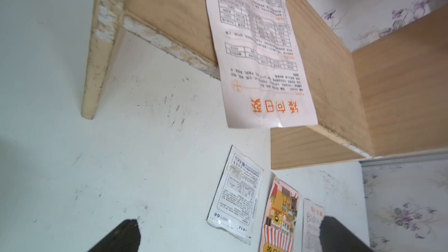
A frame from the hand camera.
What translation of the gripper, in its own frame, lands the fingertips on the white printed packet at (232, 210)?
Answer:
Right 0.5 cm, down 22.0 cm, forward 18.7 cm
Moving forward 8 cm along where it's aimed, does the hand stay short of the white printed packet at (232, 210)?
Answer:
Yes
